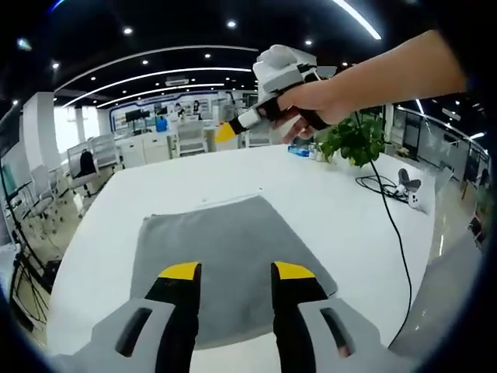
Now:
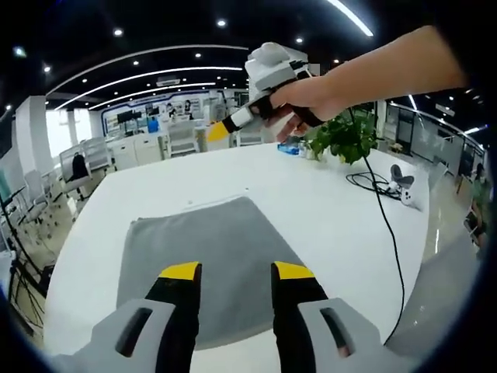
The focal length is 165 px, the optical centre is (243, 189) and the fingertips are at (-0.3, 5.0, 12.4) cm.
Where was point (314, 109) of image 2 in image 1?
[321, 112]
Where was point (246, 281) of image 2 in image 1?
[261, 279]
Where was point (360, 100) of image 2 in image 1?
[367, 104]
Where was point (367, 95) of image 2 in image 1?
[373, 98]
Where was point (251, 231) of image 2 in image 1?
[265, 230]
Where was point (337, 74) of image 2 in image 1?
[345, 77]
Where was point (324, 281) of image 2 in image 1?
[339, 281]
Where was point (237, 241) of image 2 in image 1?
[252, 239]
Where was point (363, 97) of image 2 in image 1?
[370, 101]
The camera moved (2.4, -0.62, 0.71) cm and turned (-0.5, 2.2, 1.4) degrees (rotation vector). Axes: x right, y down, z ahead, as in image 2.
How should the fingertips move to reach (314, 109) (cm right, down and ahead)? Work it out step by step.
Match in image 1: (321, 112)
Lens distortion: too large to triangulate
Depth by eye ~ 20.3 cm
Right of the camera ~ 10.5 cm
Down from the camera ~ -11.8 cm
From the fingertips = (right, down, depth) - fingertips = (10.5, -11.8, 20.3) - (-0.3, 5.0, 12.4) = (10.8, -16.8, 7.9) cm
Between the fingers? no
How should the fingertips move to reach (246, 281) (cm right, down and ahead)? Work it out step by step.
Match in image 1: (261, 279)
Lens distortion: too large to triangulate
Depth by eye ~ 26.2 cm
Right of the camera ~ 0.6 cm
Down from the camera ~ 16.3 cm
From the fingertips = (right, down, depth) - fingertips = (0.6, 16.3, 26.2) - (-0.3, 5.0, 12.4) = (0.9, 11.3, 13.8) cm
Between the fingers? no
